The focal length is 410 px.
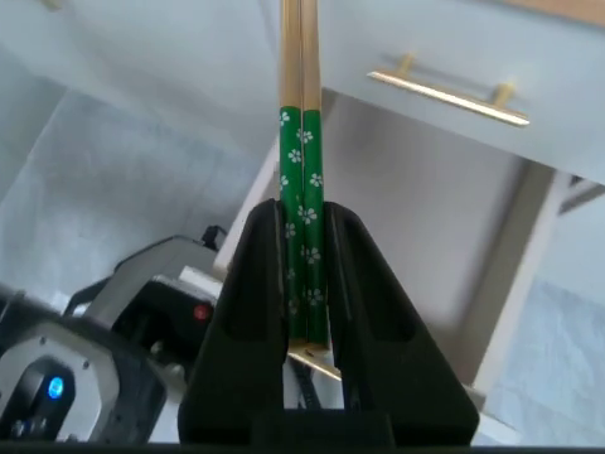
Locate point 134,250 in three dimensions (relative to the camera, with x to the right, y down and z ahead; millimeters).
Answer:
(-453, 63, 1079)

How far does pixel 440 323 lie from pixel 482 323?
88 millimetres

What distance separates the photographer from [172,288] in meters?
0.791

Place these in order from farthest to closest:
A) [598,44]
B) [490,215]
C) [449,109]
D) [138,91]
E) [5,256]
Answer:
[5,256], [138,91], [490,215], [449,109], [598,44]

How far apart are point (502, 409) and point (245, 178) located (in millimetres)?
799

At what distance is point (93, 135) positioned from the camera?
3.734 ft

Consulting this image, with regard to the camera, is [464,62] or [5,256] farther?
[5,256]

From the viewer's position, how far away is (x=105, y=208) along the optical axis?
3.625 feet

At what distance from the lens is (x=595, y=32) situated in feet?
0.950

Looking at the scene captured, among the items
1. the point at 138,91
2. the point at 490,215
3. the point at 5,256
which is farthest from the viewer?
the point at 5,256

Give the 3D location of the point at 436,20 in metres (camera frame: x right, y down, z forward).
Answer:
(0.106, -0.163, 0.333)

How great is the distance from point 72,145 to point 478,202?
1073mm

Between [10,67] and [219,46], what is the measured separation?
0.786 metres

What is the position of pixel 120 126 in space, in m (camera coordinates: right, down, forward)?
(-0.518, -0.285, 1.134)

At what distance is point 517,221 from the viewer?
0.562 m

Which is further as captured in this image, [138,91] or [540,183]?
[138,91]

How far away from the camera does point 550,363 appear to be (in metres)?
0.915

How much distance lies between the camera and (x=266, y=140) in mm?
790

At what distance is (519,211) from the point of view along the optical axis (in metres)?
0.576

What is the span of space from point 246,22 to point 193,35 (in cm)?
11.4

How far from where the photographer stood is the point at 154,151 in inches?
43.85

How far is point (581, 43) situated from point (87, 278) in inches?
44.93

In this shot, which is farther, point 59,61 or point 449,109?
point 59,61
